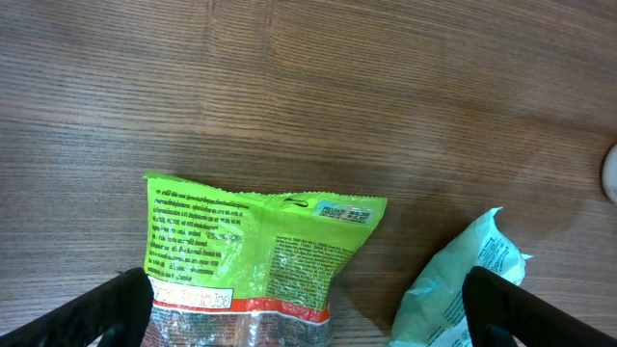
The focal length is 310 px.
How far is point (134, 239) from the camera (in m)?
0.192
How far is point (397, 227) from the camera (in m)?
0.238
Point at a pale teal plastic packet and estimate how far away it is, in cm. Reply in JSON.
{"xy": [429, 322], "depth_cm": 21.3}
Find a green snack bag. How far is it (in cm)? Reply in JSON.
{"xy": [249, 251], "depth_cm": 17.9}
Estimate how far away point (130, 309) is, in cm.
8.5
